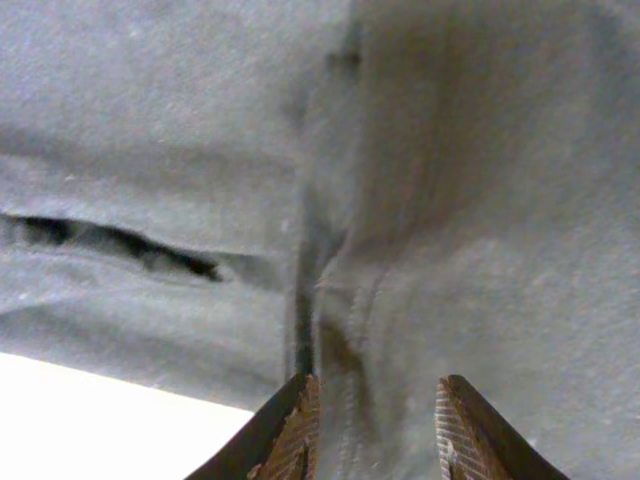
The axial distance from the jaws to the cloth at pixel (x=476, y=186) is 3 in.
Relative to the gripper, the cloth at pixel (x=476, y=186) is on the right.
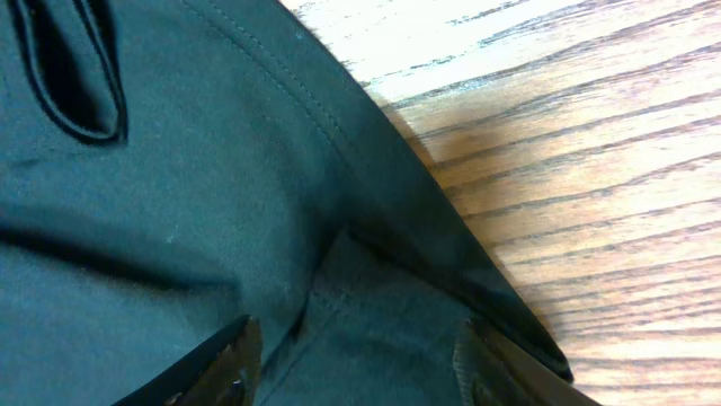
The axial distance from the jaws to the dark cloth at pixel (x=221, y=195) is 2 in.
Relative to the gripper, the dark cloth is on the left.
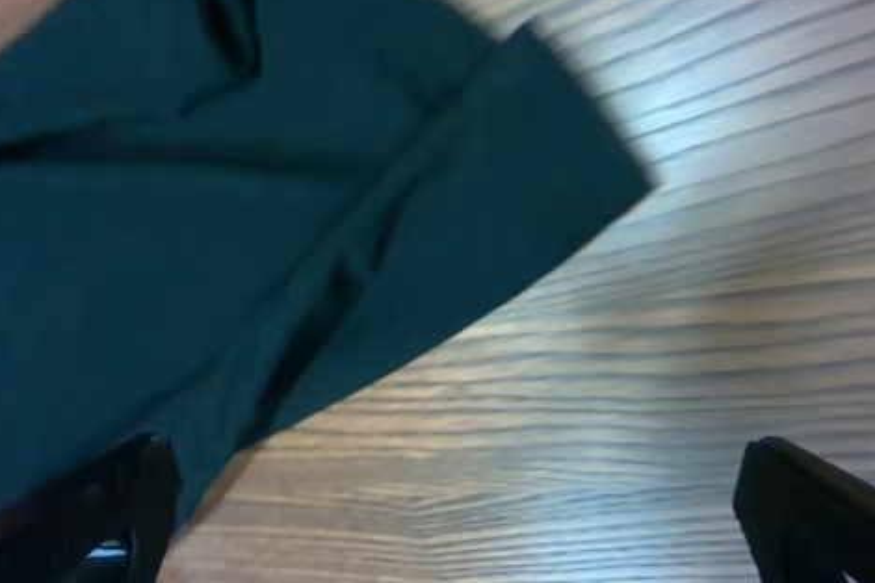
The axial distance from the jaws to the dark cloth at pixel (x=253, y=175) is 8 in.
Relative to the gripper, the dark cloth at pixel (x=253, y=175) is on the left.
